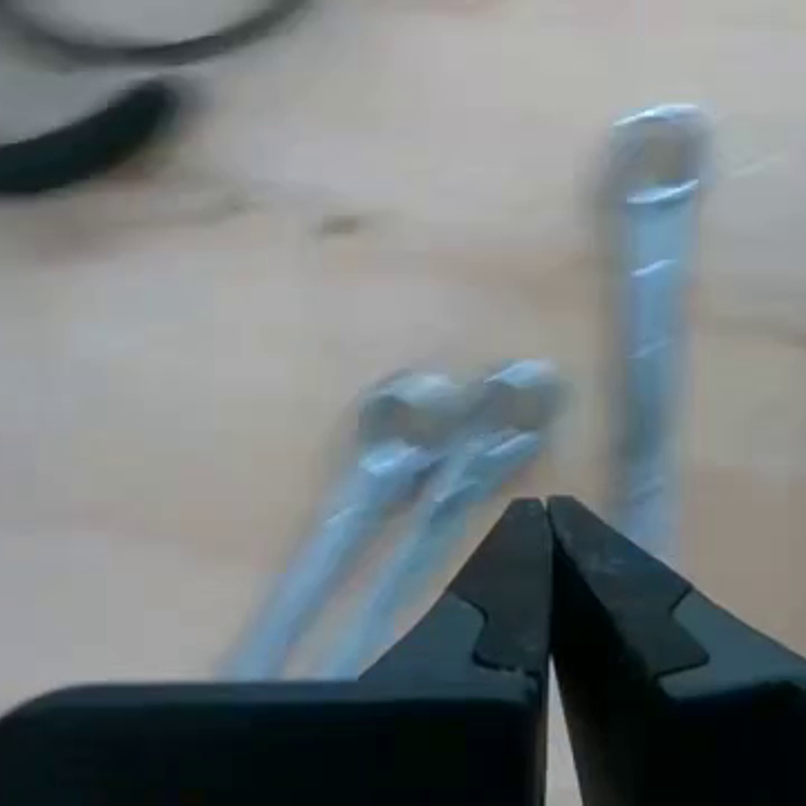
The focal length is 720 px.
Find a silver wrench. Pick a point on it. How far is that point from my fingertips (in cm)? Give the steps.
Where the fingertips would meet: pixel (549, 528), depth ≈ 10.9 cm
Silver wrench: pixel (522, 392), depth ≈ 16.1 cm
Ahead = object depth - fingertip depth = 16.1 - 10.9 = 5.2 cm
Right of the fingertips ≈ -0.1 cm
Down from the fingertips ≈ -2.1 cm
Total distance = √(ahead² + right² + down²) = √(5.2² + (-0.1)² + (-2.1)²) = 5.6 cm
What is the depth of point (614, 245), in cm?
15.4
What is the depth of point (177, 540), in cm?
17.1
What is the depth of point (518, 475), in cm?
16.3
